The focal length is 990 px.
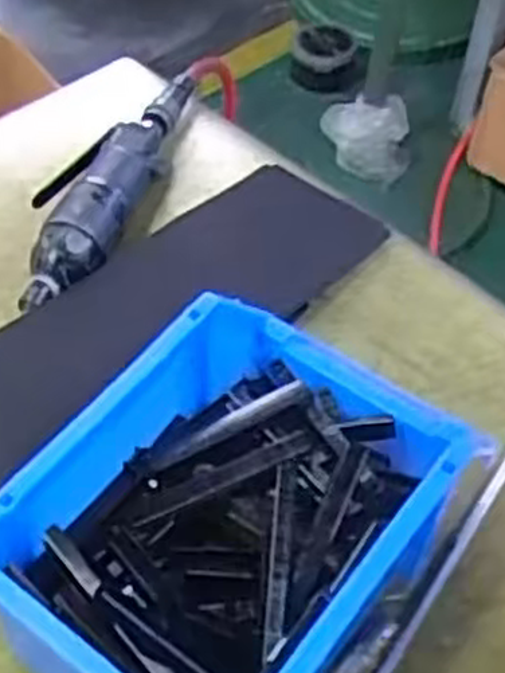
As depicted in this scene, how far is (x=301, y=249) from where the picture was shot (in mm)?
685

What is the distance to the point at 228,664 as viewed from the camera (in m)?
0.447

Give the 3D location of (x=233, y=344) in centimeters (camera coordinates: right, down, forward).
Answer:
(-1.2, 0.4, 55.8)

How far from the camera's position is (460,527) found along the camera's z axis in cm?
55.1

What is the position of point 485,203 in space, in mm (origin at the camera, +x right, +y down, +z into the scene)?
(401, -233, 1769)

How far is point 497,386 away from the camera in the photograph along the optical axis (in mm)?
624

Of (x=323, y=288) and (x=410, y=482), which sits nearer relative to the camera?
(x=410, y=482)

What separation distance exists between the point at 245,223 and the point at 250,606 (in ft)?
1.002

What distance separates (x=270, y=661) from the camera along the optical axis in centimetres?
44.6

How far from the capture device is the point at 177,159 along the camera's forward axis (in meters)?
0.746

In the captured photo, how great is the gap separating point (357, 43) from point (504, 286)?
569mm

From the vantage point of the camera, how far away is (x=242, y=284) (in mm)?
664

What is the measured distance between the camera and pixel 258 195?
0.716m

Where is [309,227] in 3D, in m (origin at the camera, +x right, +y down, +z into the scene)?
(0.039, -0.077, 0.698)

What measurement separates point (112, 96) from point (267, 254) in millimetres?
218

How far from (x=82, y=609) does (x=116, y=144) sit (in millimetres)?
364

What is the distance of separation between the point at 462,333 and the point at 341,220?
0.390 ft

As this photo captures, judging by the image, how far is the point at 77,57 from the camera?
1.961 m

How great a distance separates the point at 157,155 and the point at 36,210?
100 mm
